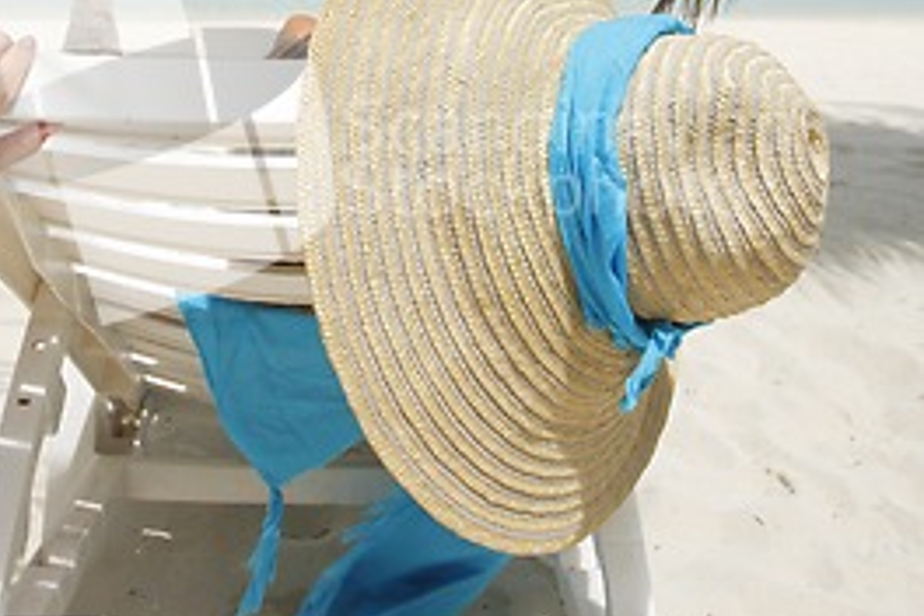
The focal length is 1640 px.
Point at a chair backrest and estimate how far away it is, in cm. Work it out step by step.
Position in the image: (152, 194)
Opposite edges: (75, 316), (257, 29)
Size in pixels = √((257 − 75)² + (316 − 29)²) = 340 px
Real size ≈ 25.5 cm
Depth = focal length × real size ÷ size in pixels = 1640 × 25.5 ÷ 340 = 123.0 cm
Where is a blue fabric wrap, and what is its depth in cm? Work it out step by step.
Position in the image: (607, 187)
Opposite edges: (596, 22), (621, 407)
Size in pixels = √((621 − 596)² + (407 − 22)²) = 386 px
Real size ≈ 26.2 cm
Depth = focal length × real size ÷ size in pixels = 1640 × 26.2 ÷ 386 = 111.3 cm
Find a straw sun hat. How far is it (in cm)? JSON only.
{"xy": [495, 194], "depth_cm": 113.4}
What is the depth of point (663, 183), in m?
1.093
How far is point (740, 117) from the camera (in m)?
1.083
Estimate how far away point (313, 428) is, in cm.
131.8
